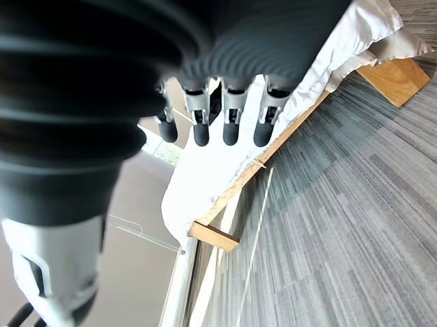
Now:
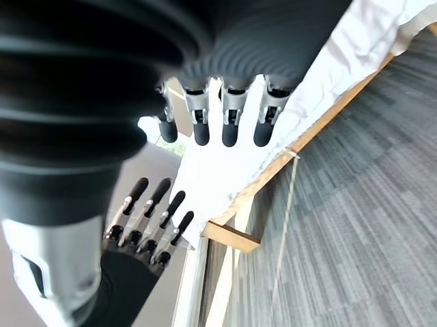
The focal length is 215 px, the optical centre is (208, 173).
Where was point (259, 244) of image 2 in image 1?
[238, 243]
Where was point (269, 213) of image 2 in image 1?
[248, 216]
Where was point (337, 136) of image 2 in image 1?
[302, 151]
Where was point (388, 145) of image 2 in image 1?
[333, 159]
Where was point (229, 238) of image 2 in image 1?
[213, 238]
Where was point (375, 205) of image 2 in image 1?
[320, 205]
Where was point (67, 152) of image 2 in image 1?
on the gripper
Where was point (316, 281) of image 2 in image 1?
[277, 267]
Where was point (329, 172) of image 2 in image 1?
[293, 180]
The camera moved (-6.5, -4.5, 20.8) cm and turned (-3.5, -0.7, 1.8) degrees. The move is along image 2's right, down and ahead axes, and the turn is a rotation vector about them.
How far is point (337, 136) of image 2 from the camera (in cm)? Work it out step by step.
Match in image 1: (302, 151)
Lens distortion: small
Corrected for the turn = (302, 151) rotated by (3.5, 0.7, -1.8) degrees = (305, 134)
Parallax in x = 305 − 337 = -32 px
Pixels from centre = 305 − 208 = 97 px
Depth = (focal length × move right − pixels from centre × move ahead) / parallax = (215 × (-6.5) − 97 × 20.8) / (-32) = (-1397.5 − 2017.6) / (-32) = -3415.1 / (-32) = 106.7 cm
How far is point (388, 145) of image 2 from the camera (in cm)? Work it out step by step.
Match in image 1: (333, 159)
Lens distortion: small
Corrected for the turn = (333, 159) rotated by (3.5, 0.7, -1.8) degrees = (337, 142)
Parallax in x = 337 − 388 = -51 px
Pixels from centre = 337 − 208 = 129 px
Depth = (focal length × move right − pixels from centre × move ahead) / parallax = (215 × (-6.5) − 129 × 20.8) / (-51) = (-1397.5 − 2683.2) / (-51) = -4080.7 / (-51) = 80.0 cm
